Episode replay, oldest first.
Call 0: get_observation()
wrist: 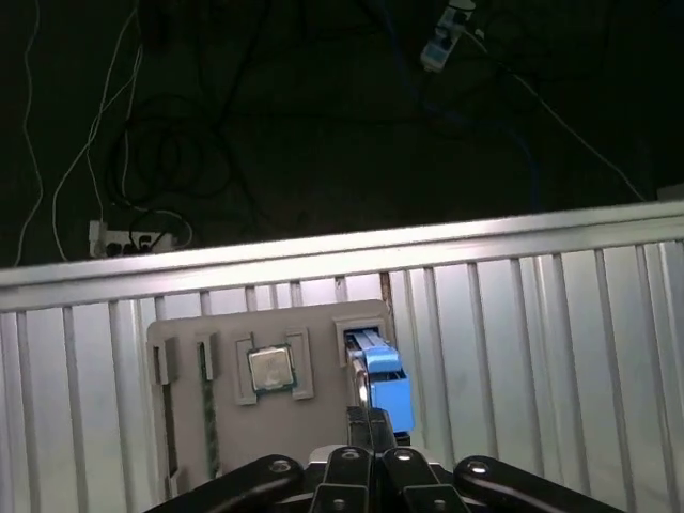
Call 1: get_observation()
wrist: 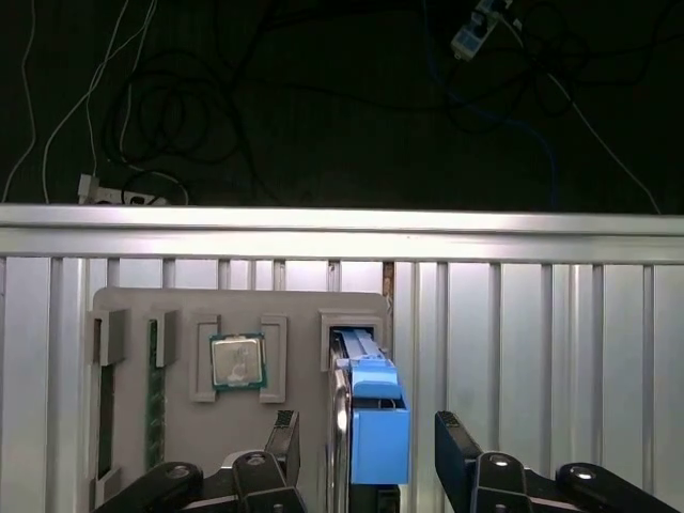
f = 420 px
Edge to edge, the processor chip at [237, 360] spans 0.04 m.
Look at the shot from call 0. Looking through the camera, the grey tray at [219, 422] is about 0.36 m away.
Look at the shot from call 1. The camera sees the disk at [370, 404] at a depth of 0.15 m.
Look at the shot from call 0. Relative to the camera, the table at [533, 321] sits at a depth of 0.38 m.
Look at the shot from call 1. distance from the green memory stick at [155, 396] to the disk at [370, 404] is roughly 0.19 m
